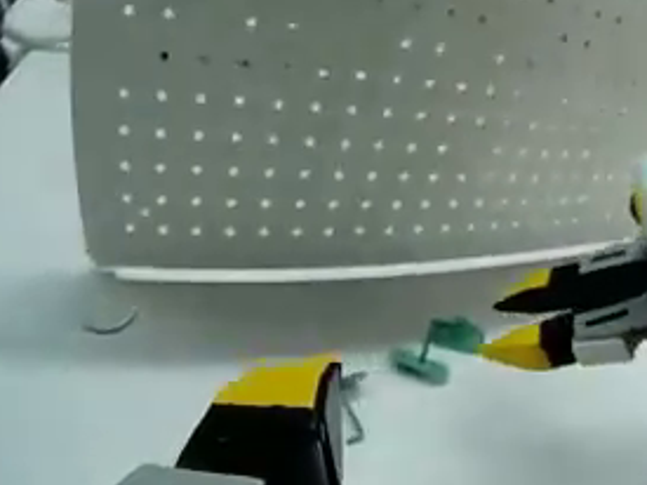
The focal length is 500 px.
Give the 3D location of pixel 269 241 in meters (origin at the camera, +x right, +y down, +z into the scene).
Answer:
(-0.042, 0.000, 0.388)

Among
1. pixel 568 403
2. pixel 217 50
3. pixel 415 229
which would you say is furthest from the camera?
pixel 415 229

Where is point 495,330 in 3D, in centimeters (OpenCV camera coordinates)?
(13.8, 7.7, 39.8)

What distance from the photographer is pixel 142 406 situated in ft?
0.986

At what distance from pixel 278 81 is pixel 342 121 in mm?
54

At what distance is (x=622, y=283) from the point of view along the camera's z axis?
26.3 cm

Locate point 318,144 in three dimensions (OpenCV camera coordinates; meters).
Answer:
(-0.004, -0.066, 0.344)

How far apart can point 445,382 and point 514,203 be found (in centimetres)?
18.0

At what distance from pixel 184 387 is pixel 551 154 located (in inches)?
13.87

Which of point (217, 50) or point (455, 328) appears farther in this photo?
point (455, 328)

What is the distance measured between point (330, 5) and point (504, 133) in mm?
180

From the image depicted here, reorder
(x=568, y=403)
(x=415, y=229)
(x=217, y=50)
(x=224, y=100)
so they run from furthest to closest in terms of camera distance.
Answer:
(x=415, y=229)
(x=568, y=403)
(x=224, y=100)
(x=217, y=50)

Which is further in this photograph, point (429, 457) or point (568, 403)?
point (568, 403)

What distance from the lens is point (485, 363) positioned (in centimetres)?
36.8

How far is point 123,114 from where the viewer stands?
30.0 centimetres

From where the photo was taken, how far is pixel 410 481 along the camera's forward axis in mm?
284

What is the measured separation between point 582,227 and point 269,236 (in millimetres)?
324

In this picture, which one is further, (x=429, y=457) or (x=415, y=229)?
(x=415, y=229)

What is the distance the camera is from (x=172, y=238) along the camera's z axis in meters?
0.369

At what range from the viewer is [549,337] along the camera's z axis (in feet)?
0.889

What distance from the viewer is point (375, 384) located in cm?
34.5

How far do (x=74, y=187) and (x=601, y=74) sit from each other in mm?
505

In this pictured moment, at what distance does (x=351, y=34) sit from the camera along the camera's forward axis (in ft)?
0.972
